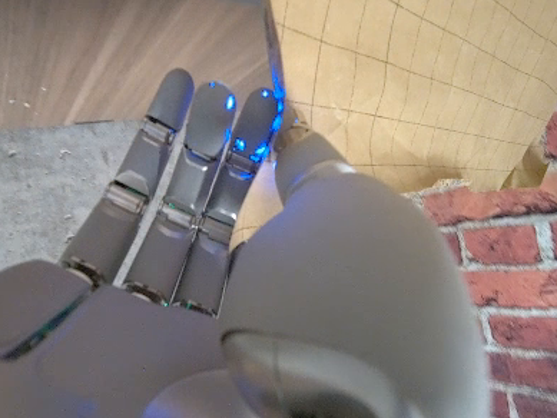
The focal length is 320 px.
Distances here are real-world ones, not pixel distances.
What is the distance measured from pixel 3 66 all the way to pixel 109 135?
0.552ft

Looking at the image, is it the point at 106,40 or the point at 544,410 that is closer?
the point at 106,40

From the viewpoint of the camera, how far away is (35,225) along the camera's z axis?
294mm

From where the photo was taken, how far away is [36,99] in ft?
0.82

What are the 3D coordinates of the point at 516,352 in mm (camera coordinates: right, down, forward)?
(381, 222, 591)

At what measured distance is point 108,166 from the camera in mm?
358

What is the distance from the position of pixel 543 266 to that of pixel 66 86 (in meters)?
0.66

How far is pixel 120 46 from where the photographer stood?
23.0cm

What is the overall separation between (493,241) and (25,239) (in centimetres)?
66.0

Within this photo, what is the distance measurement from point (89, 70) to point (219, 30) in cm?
11.1

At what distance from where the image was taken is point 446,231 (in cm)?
61.3

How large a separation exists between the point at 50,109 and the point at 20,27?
124 millimetres

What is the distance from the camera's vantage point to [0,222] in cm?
27.3

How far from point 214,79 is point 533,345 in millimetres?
615

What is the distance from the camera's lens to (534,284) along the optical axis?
1.823 feet

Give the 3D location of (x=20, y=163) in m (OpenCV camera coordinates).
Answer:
(-0.269, -0.045, 0.293)

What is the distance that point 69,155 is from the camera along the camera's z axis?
329 millimetres

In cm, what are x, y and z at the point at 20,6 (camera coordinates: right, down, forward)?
(-14.2, -10.4, 15.9)

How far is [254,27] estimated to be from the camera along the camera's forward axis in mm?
284
